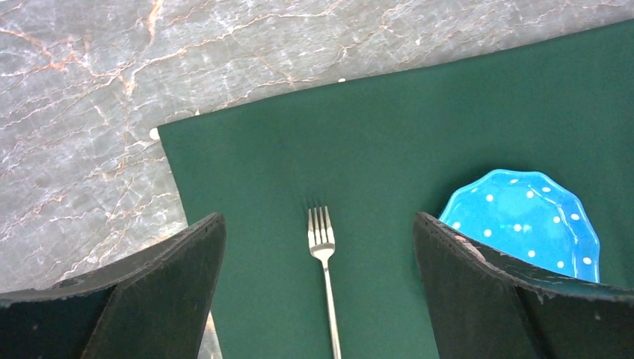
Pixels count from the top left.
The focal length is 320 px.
Say whether the fork located at (320, 232) is less than 4 inches from the pincer tips.

No

